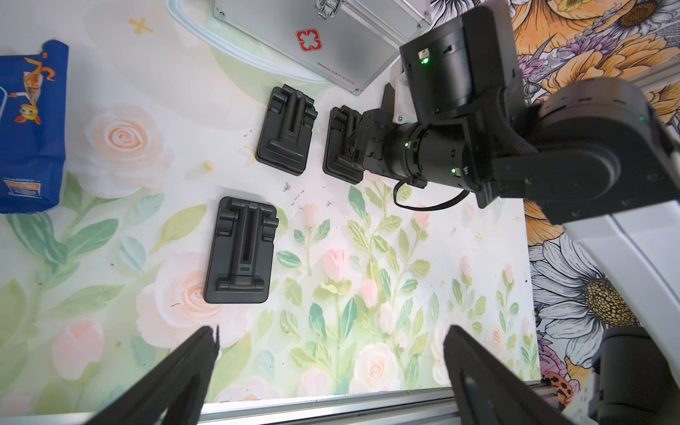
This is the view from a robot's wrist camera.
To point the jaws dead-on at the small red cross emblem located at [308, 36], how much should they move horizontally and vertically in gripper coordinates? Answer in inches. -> Move the gripper 1.4 in left and 5.4 in up.
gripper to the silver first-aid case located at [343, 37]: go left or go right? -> Easy: right.
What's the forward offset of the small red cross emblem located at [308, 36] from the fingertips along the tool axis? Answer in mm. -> 347 mm or so.
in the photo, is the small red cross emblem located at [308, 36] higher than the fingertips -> Yes.
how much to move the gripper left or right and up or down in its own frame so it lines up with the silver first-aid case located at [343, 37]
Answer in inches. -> In the tool frame, pointing the fingers straight at the silver first-aid case located at [343, 37] calls for a shift of 0.6 in right and 5.3 in up.
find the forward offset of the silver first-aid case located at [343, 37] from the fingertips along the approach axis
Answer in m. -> 0.344 m forward.
